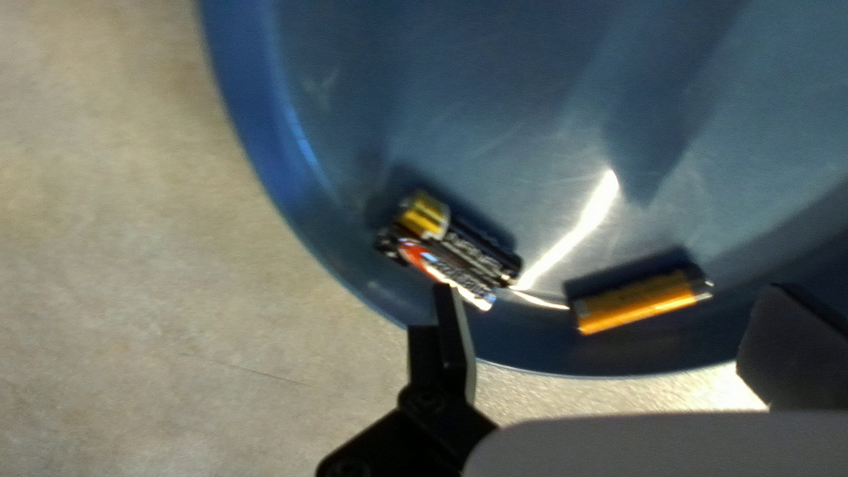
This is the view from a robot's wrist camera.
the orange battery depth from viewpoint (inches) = 8
